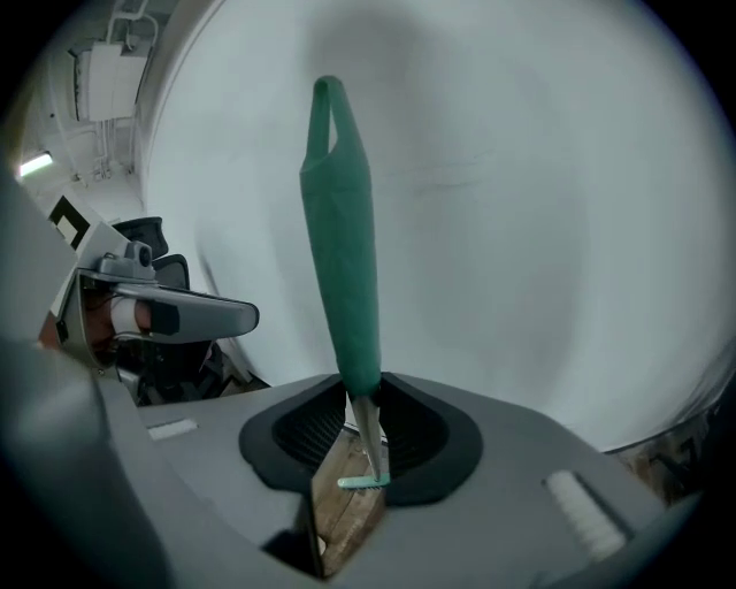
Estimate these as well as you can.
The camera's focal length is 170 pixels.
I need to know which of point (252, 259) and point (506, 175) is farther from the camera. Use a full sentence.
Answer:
Seen from the camera, of point (252, 259) and point (506, 175) the further one is point (252, 259).
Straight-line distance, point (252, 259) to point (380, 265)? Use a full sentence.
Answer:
From point (252, 259) to point (380, 265) it is 41.4 cm.
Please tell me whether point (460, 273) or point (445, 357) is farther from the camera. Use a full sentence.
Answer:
In this photo, of point (460, 273) and point (445, 357), the more distant one is point (445, 357).
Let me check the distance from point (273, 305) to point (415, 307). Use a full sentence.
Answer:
The estimated distance from point (415, 307) to point (273, 305) is 45.5 cm.
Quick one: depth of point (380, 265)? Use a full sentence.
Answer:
The camera is separated from point (380, 265) by 31.2 cm.
